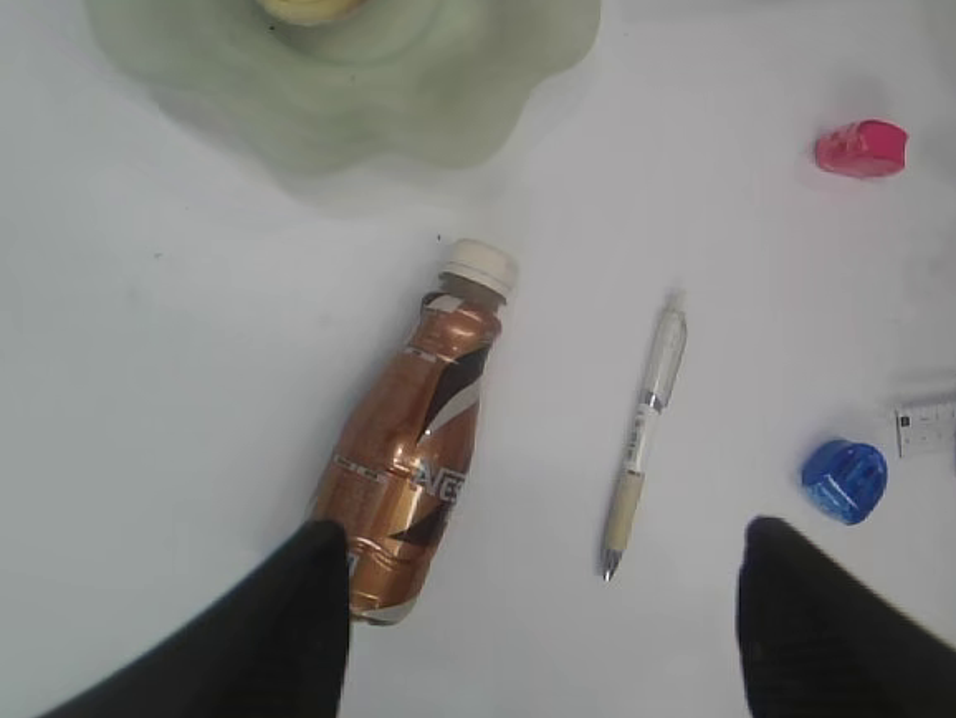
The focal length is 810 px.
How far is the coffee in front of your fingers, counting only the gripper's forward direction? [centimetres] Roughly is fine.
19 centimeters
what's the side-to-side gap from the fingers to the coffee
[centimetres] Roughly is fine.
5 centimeters to the left
